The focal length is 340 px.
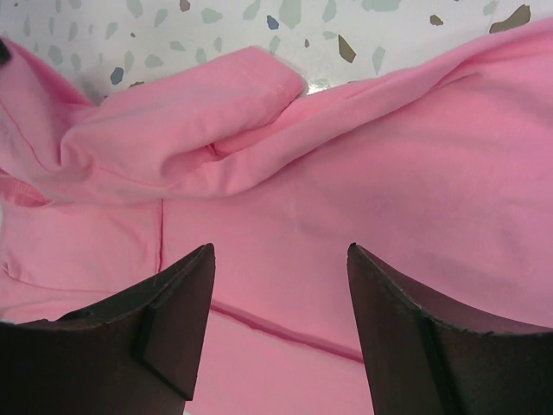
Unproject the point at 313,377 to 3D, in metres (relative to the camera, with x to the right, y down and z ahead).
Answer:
(0.022, 0.120, 0.246)

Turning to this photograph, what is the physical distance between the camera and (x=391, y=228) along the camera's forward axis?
21.2 cm

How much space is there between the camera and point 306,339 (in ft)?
0.801

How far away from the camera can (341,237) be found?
0.738 feet

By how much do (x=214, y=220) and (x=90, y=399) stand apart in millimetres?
203

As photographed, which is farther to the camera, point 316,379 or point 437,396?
point 316,379

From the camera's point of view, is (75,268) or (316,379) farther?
(75,268)

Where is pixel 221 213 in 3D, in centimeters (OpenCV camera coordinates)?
(-4.7, 0.1, 25.7)

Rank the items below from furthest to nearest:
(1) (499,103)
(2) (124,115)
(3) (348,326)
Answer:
(3) (348,326) → (2) (124,115) → (1) (499,103)

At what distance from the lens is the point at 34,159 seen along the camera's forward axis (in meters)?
0.211

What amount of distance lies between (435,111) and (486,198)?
5.7cm

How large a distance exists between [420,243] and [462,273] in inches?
1.16

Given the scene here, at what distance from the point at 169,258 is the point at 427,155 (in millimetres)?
208

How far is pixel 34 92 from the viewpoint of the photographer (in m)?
0.212

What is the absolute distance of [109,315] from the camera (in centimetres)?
7.4

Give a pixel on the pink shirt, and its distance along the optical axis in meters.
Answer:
(415, 156), 0.202 meters

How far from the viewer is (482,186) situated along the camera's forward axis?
191 mm

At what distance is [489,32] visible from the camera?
0.591 feet
